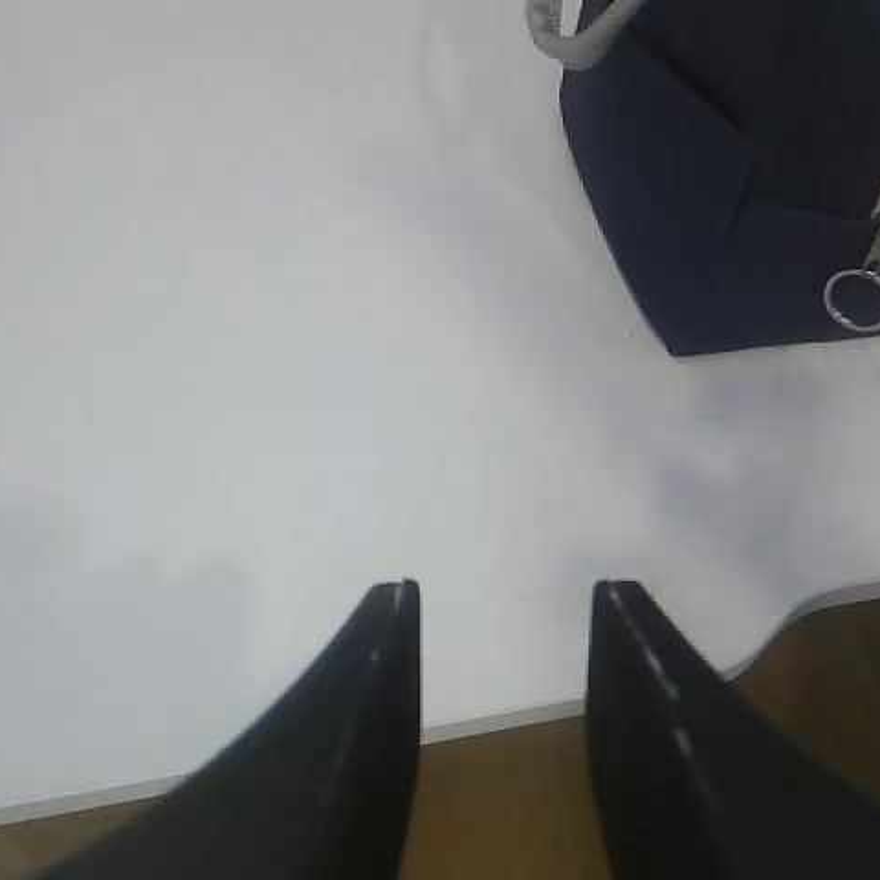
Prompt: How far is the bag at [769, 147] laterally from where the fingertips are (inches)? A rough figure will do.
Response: right by 4 inches

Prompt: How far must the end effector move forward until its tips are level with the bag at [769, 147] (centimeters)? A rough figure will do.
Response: ~26 centimeters

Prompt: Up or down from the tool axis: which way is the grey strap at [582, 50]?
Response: up

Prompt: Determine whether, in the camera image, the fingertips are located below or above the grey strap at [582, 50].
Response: below

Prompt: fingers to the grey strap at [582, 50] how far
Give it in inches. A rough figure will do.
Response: ~13 inches

